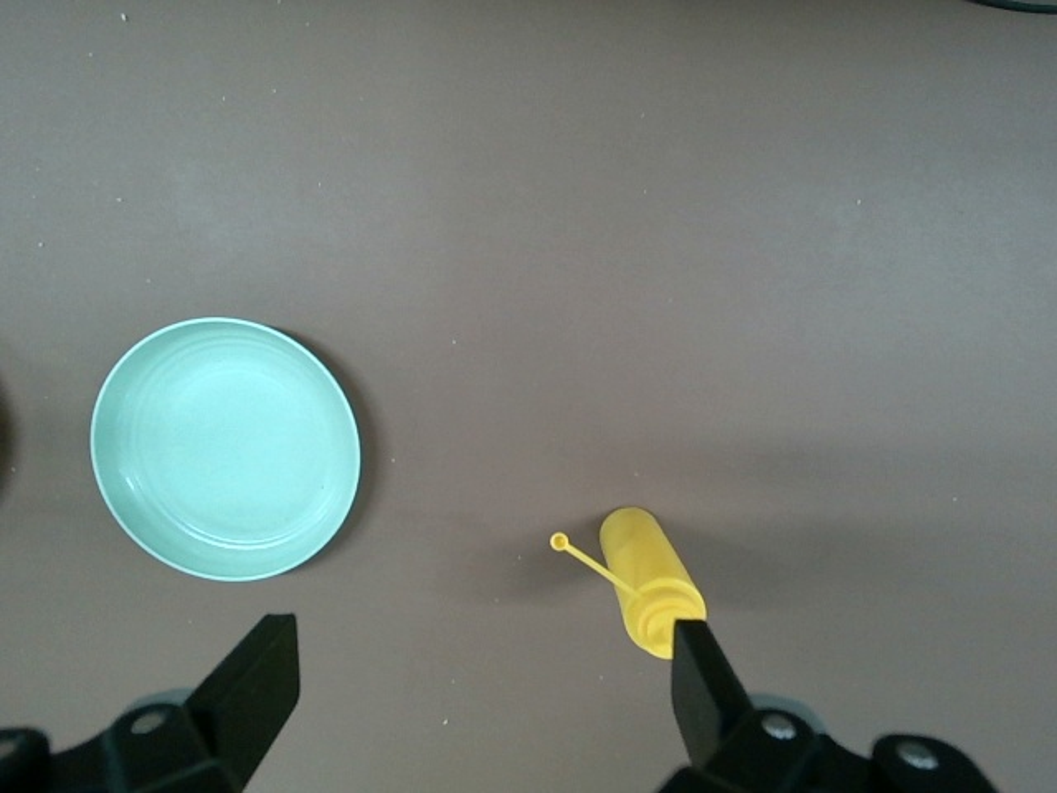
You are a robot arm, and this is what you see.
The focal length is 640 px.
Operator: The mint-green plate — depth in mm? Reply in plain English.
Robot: 486 millimetres from the camera.
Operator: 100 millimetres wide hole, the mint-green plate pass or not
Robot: No
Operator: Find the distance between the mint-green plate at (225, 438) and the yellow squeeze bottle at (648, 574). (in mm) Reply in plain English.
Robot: approx 331 millimetres
